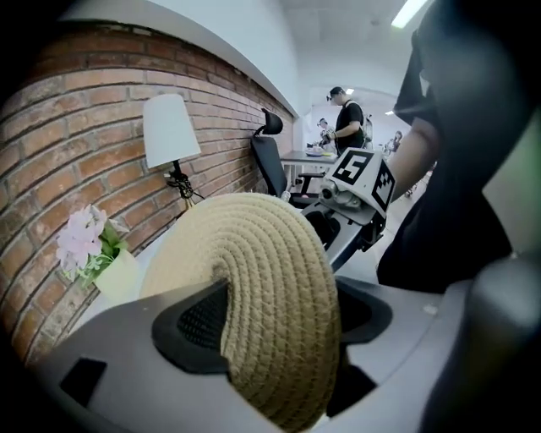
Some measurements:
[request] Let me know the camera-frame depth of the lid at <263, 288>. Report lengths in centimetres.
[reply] 9.1 cm.
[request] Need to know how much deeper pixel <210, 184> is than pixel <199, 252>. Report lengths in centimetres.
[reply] 46.4 cm.
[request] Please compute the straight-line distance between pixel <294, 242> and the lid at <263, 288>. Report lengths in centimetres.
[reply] 4.4 cm.
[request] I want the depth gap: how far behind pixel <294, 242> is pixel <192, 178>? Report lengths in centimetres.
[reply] 36.5 cm.
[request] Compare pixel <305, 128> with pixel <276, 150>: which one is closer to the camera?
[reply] Pixel <276, 150>.
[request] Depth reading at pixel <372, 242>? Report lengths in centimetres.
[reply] 15.6 cm.
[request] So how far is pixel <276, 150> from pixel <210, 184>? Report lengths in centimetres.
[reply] 77.1 cm.
